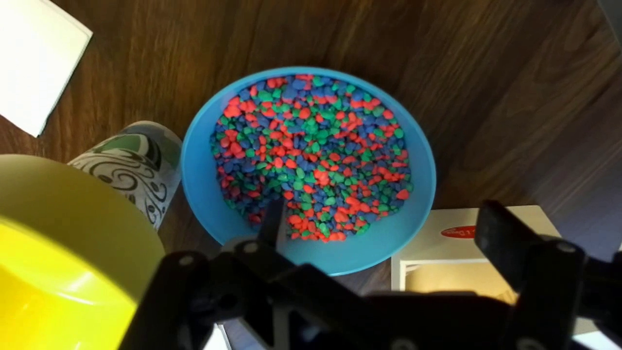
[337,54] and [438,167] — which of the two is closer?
[337,54]

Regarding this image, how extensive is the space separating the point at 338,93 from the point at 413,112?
0.09m

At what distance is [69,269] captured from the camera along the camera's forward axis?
0.777 feet

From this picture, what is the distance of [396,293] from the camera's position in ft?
0.33

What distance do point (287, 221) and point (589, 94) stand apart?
0.25 m

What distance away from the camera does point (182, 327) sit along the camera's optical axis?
0.08m

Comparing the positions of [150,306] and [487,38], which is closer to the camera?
[150,306]

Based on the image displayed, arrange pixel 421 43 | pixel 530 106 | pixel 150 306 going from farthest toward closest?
pixel 530 106 → pixel 421 43 → pixel 150 306

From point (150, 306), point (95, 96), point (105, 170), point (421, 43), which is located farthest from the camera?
point (95, 96)

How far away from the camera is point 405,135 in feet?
0.80

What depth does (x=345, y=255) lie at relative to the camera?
299 mm

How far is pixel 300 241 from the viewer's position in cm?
31.1

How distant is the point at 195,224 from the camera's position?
37.0 cm

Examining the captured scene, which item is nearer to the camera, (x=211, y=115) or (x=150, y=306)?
(x=150, y=306)

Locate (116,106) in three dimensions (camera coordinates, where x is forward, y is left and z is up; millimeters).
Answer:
(297, 164, 59)

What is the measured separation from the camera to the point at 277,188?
0.29 metres

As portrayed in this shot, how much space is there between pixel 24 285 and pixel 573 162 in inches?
16.64

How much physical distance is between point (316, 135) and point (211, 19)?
0.362 feet

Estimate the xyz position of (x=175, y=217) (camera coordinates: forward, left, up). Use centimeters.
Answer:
(36.5, 14.2, -4.2)

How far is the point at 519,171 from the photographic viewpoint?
30.4 centimetres

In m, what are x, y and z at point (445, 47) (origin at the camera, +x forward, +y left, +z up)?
(0.251, -0.093, 0.091)

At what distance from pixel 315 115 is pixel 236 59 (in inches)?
3.09
